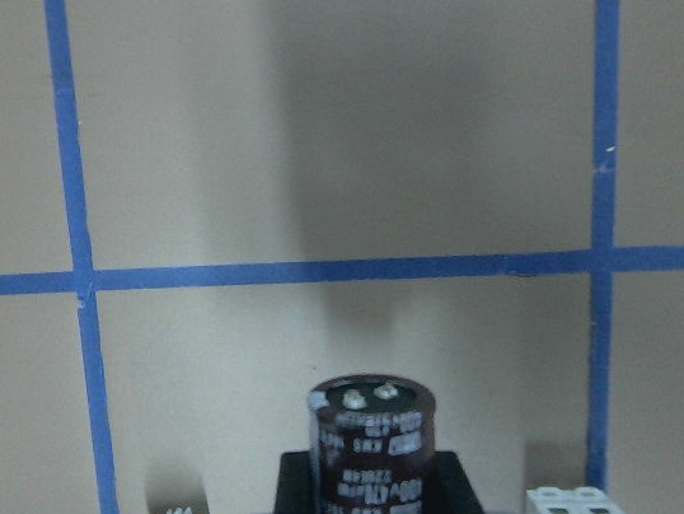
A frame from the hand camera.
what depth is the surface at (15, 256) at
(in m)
0.266 m
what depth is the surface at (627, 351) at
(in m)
0.263 m
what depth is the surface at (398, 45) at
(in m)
0.251 m
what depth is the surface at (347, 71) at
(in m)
0.253 m
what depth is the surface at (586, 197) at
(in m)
0.256 m
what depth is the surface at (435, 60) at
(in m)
0.251 m
